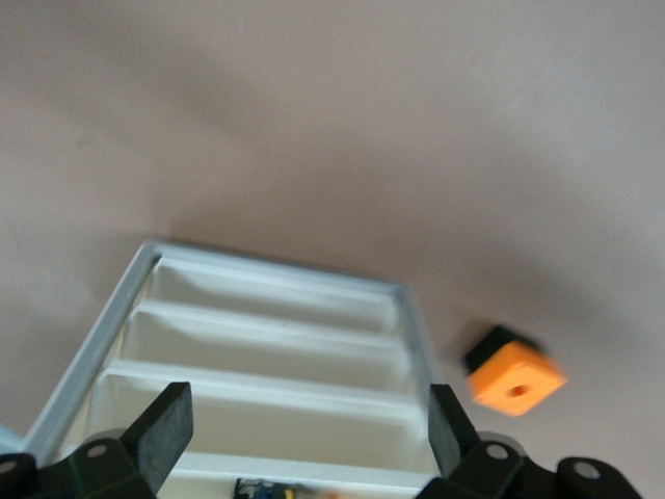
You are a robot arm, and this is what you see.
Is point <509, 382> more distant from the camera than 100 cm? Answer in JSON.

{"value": false}

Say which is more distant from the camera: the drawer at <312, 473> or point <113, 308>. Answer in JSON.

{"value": "point <113, 308>"}

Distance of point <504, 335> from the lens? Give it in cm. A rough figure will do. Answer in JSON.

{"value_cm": 48}

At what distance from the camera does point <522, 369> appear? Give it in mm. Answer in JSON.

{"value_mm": 453}

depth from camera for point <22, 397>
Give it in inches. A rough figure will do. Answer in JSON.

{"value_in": 22}

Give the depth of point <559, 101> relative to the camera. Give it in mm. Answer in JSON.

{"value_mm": 347}

